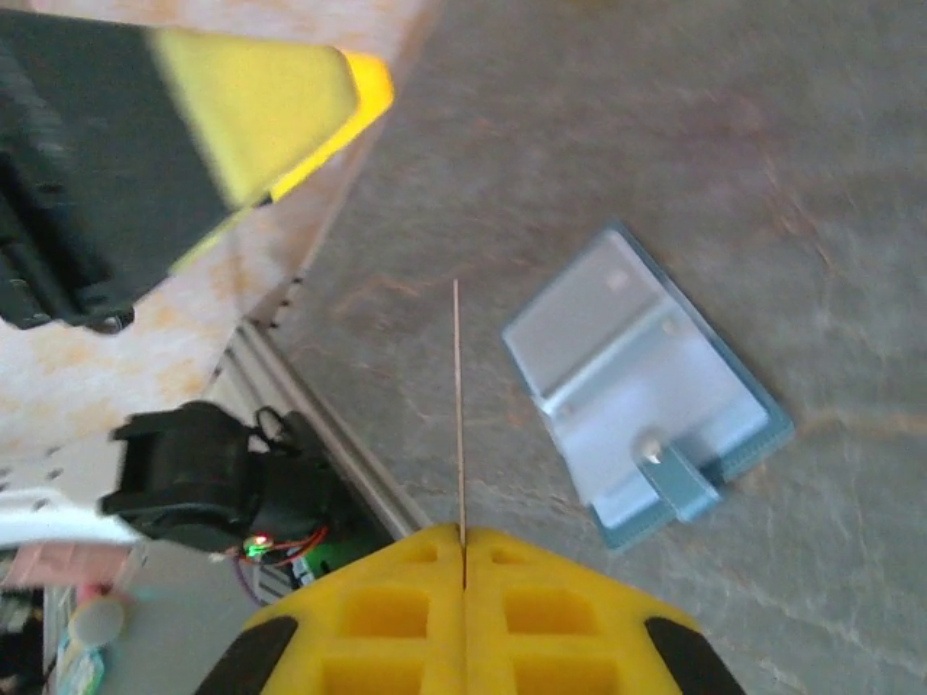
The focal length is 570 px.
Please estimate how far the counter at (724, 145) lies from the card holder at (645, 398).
147 mm
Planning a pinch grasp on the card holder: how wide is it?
101 mm
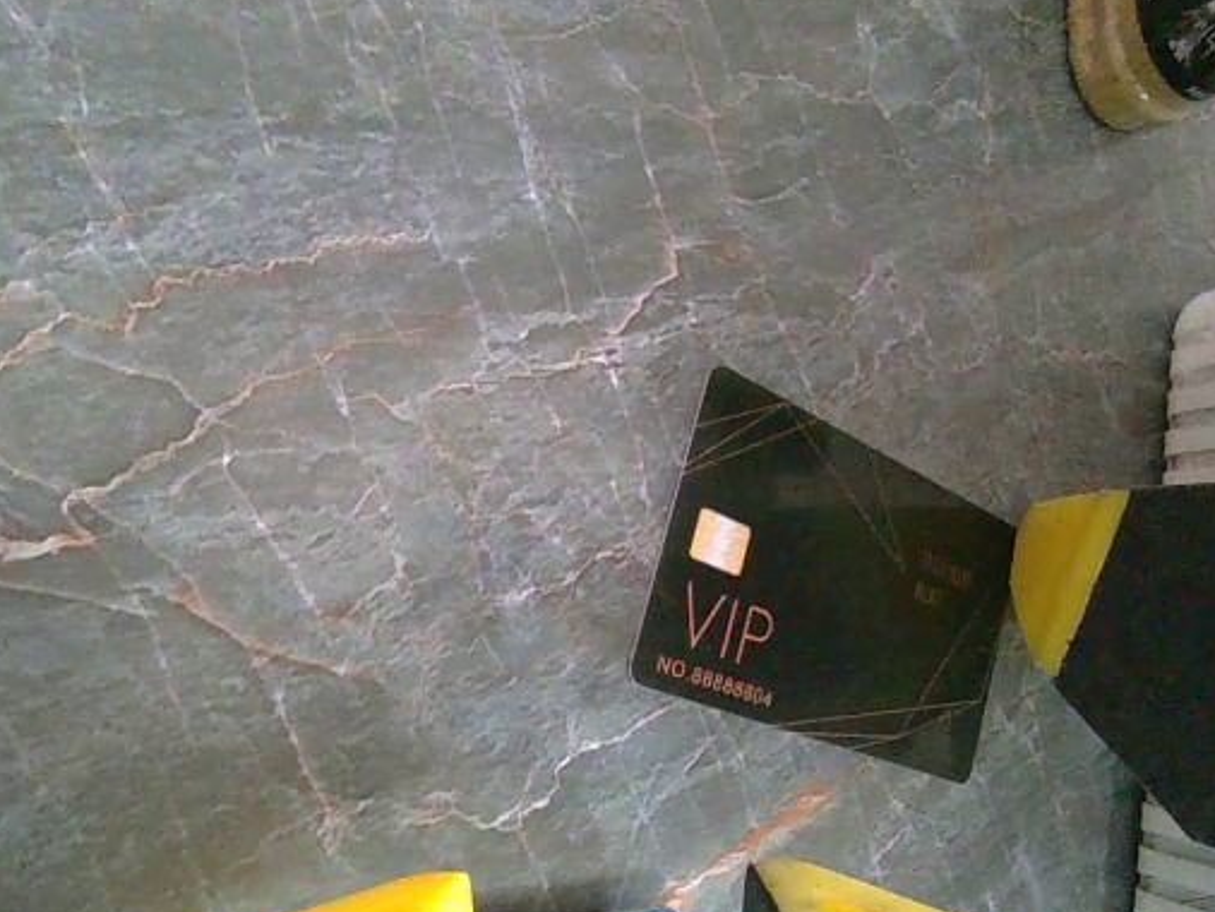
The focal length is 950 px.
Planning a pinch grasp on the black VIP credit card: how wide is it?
53 mm
